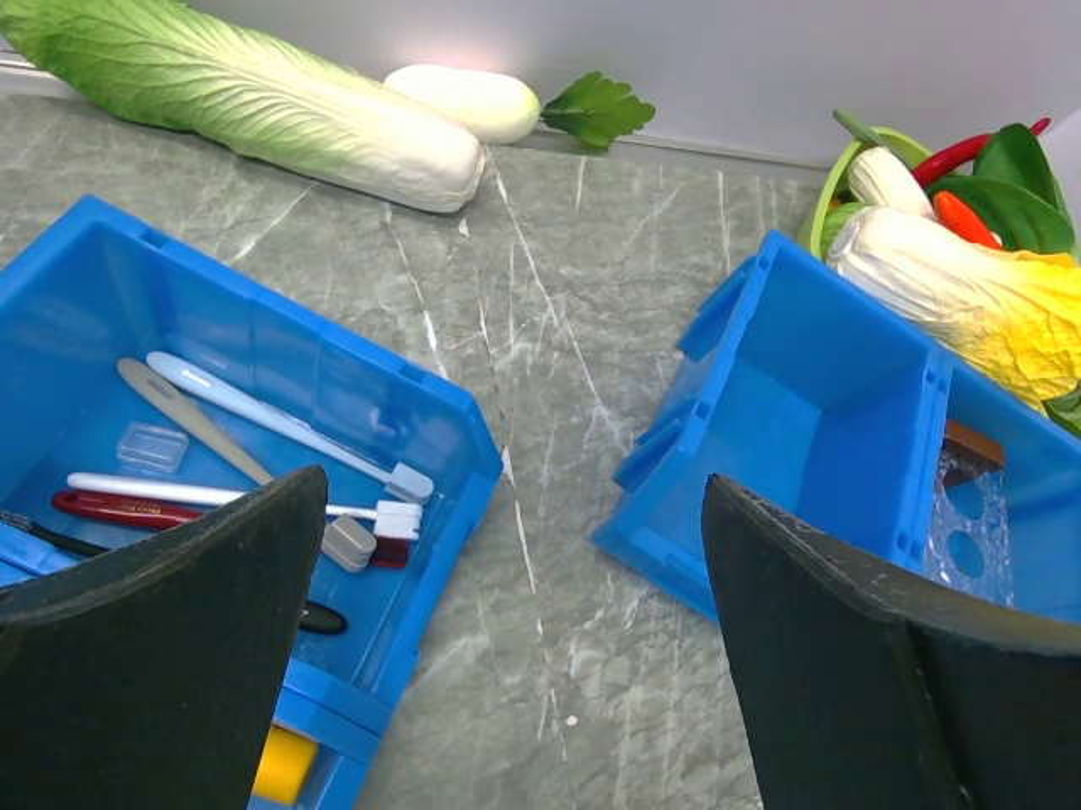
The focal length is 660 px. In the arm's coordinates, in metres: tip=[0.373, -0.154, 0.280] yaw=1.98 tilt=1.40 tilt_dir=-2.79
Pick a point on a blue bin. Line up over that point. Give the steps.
Blue bin: at (103, 291)
Where the gripper would land: (369, 652)
Gap right in the picture ≈ -0.162 m
Gap up in the picture ≈ 0.151 m
Picture right, in the arm's axes = (cos(yaw), sin(yaw)) = (cos(1.98), sin(1.98)) = (-0.398, 0.917)
Picture up, in the arm's axes = (-sin(yaw), cos(yaw)) = (-0.917, -0.398)
Move = gap right · picture right + gap up · picture up = -0.162 · (-0.398, 0.917) + 0.151 · (-0.917, -0.398) = (-0.074, -0.209) m
Goal = tip + move = (0.373, -0.154) + (-0.074, -0.209) = (0.299, -0.363) m
Distance to move = √((-0.074)² + (-0.209)²) = 0.222 m
Lined up before moving (within 0.02 m)? 0.222 ≥ 0.02, so no
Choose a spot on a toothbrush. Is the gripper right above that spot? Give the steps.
Toothbrush: at (407, 485)
Where the gripper would land: (369, 652)
Gap right in the picture ≈ 0.007 m
Gap up in the picture ≈ 0.092 m
Picture right, in the arm's axes = (cos(yaw), sin(yaw)) = (cos(1.98), sin(1.98)) = (-0.398, 0.917)
Picture up, in the arm's axes = (-sin(yaw), cos(yaw)) = (-0.917, -0.398)
Move = gap right · picture right + gap up · picture up = 0.007 · (-0.398, 0.917) + 0.092 · (-0.917, -0.398) = (-0.087, -0.030) m
Goal = tip + move = (0.373, -0.154) + (-0.087, -0.030) = (0.286, -0.184) m
Distance to move = √((-0.087)² + (-0.030)²) = 0.092 m
Lined up (within 0.02 m)? 0.092 ≥ 0.02, so no
